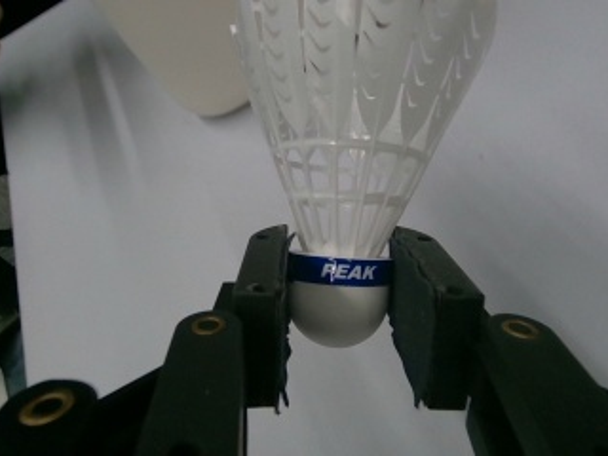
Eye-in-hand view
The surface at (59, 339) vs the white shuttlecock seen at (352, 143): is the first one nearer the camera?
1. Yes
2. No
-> 2. No
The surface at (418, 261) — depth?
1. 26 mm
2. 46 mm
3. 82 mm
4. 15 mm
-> 3. 82 mm
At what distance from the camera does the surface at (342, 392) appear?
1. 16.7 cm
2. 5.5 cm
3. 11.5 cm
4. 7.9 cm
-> 1. 16.7 cm
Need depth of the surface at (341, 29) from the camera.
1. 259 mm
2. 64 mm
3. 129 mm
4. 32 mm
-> 2. 64 mm
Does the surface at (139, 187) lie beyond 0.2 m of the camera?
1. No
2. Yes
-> 2. Yes
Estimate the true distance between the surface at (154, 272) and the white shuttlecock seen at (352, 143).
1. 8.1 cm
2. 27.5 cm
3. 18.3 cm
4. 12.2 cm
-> 3. 18.3 cm
